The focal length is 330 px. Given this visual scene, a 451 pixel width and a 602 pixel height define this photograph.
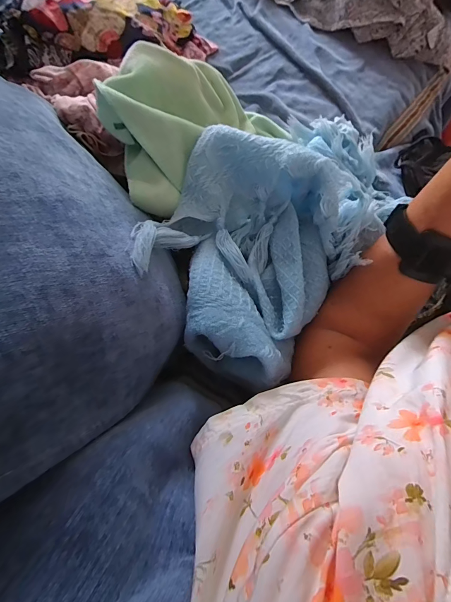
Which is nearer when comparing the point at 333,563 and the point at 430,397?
the point at 333,563

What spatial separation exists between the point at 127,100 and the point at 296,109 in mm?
279

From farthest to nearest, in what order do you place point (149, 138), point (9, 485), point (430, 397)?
1. point (149, 138)
2. point (430, 397)
3. point (9, 485)

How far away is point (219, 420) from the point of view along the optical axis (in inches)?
8.54

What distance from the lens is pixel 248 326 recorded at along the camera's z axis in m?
0.235

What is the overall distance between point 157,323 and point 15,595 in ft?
0.475

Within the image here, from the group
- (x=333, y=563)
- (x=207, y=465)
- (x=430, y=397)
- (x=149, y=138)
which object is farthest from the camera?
(x=149, y=138)

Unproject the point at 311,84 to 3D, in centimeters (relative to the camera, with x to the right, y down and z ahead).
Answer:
(12.3, -31.1, 47.0)

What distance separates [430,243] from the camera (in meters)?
0.227

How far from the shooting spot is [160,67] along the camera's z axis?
27.8 cm

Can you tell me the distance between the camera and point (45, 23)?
41.7cm

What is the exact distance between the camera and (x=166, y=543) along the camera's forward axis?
0.169m

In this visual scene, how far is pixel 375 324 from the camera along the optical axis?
27.2cm

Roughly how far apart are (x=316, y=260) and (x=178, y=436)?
0.180m

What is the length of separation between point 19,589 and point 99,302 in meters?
0.130

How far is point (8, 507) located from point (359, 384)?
0.712 ft

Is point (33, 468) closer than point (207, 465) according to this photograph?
Yes

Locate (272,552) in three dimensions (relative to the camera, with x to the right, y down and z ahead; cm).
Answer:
(1.8, 9.4, 12.2)

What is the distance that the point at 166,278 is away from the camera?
25.1 centimetres

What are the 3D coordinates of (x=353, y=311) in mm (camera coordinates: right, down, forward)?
(106, 9, 271)

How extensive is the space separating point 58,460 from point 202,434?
8.6 centimetres

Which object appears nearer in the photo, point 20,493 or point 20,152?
point 20,493

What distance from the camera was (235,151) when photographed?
0.275 metres
